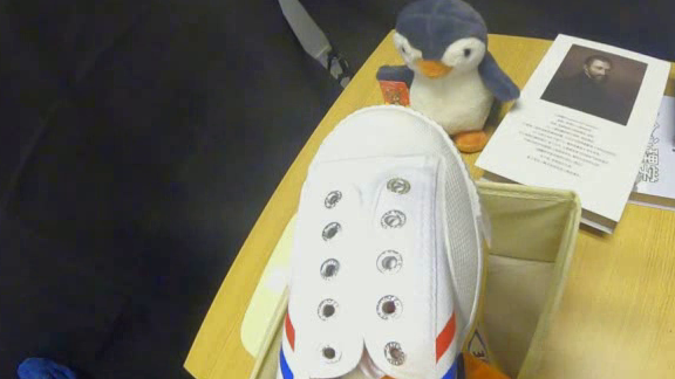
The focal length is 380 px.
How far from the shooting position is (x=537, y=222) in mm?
274

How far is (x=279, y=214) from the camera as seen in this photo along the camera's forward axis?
59.6 cm

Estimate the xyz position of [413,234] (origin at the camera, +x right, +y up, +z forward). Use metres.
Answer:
(0.026, -0.018, 0.133)

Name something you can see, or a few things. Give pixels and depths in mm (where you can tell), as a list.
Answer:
- penguin plush (445,68): 365 mm
- white lace-less sneaker (384,263)
- leaning booklet (580,129): 351 mm
- open beige fabric storage box (529,275): 357 mm

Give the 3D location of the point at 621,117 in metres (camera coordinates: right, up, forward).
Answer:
(0.305, 0.099, 0.333)

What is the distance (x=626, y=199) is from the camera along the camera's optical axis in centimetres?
28.7

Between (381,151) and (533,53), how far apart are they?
1.800 feet

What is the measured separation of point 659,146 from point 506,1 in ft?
1.36

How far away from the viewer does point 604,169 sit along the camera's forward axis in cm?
31.4

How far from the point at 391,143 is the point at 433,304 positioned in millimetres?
78

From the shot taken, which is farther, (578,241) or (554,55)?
(554,55)

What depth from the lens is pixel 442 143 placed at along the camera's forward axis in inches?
5.94

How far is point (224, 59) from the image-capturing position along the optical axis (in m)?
0.84

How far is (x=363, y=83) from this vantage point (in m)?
0.69

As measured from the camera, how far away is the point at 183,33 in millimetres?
749

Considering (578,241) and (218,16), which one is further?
(218,16)

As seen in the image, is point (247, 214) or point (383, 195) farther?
point (247, 214)

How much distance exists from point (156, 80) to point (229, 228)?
1.545ft
